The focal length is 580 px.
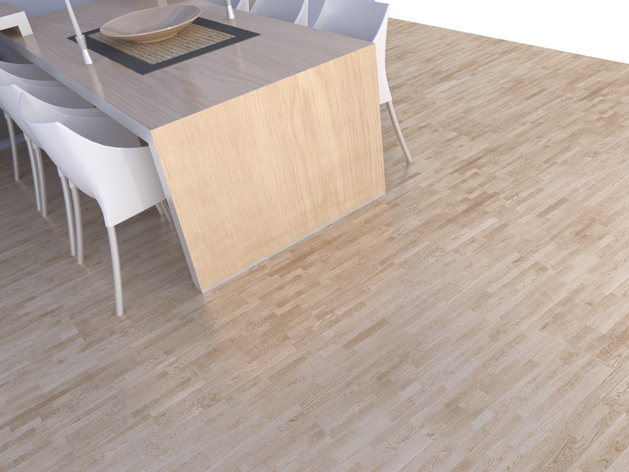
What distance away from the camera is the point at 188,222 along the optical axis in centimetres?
217

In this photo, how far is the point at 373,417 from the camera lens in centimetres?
175

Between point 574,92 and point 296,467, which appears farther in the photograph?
point 574,92

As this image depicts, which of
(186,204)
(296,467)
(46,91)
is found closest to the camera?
(296,467)

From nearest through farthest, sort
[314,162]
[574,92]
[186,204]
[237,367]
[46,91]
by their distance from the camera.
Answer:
[237,367] → [186,204] → [314,162] → [46,91] → [574,92]

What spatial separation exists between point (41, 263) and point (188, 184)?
1038 millimetres

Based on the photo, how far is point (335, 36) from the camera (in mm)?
2516

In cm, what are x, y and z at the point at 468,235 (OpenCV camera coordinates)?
(64, 0, 243)

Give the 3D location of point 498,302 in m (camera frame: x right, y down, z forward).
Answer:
(0.66, 0.24, 2.09)

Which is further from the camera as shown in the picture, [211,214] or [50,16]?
[50,16]

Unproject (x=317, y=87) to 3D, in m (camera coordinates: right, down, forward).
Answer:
(0.01, -0.58, 2.28)

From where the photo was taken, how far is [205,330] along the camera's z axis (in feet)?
7.11

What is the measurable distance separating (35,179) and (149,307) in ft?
3.98

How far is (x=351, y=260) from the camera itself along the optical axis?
2.39 meters

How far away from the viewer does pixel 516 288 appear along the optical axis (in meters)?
2.13

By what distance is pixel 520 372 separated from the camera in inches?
71.6

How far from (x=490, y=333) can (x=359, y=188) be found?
962 millimetres

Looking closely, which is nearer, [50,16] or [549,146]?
[549,146]

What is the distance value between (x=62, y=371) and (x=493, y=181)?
6.59 ft

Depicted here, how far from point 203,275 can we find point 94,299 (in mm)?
489

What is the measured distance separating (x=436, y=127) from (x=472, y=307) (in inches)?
58.9

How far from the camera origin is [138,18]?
3008 millimetres

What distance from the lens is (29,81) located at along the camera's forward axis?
286 centimetres
